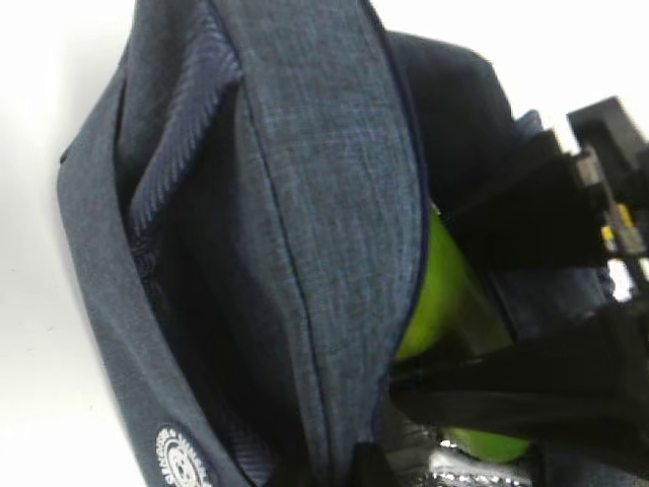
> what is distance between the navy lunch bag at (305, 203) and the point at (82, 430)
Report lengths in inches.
8.4 inches
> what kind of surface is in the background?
A plain white surface.
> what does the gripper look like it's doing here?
It seems to be putting a green object into a dark blue fabric bag or taking it out.
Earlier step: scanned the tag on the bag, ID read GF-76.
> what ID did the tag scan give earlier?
The tag scan gave GF-76.
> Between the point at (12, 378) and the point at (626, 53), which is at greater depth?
the point at (626, 53)
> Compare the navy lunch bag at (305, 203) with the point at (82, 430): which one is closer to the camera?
the navy lunch bag at (305, 203)
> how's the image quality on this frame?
Somewhat soft and blurry, with a bright, washed-out background.
